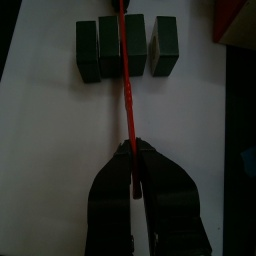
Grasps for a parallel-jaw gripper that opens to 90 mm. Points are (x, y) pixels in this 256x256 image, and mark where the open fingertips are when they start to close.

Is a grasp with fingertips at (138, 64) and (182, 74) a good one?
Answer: No

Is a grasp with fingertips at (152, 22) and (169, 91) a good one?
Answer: Yes

